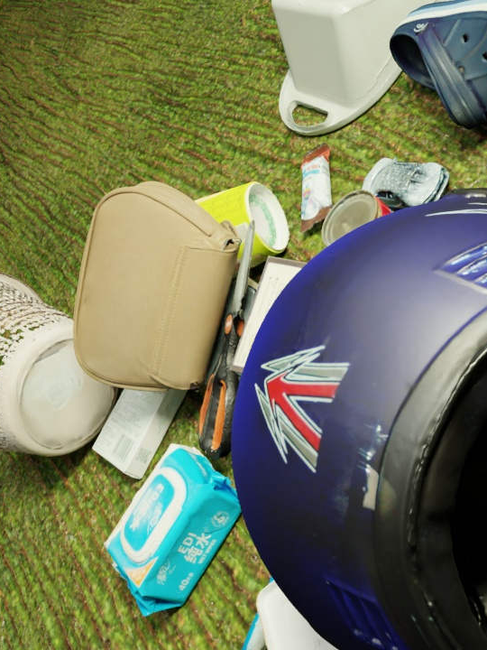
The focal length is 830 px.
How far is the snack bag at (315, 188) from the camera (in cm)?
88.2
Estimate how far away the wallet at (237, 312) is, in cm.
84.1
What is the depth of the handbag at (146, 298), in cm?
82.0
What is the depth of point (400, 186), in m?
0.773
